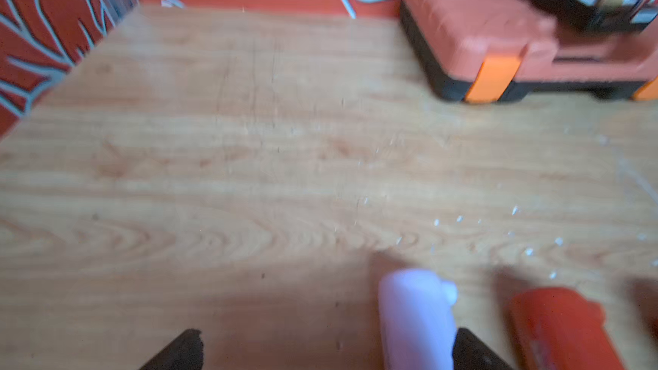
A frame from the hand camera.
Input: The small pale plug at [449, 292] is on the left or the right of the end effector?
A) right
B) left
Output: A
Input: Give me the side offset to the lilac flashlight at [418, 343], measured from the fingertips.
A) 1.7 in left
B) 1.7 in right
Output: B
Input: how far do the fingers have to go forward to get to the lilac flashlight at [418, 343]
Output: 0.6 in
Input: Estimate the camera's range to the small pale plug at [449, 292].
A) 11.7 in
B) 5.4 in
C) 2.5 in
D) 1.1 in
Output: B
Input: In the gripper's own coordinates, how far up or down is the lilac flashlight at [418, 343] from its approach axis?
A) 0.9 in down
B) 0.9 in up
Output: A
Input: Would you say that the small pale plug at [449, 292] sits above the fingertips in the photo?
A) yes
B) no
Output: A
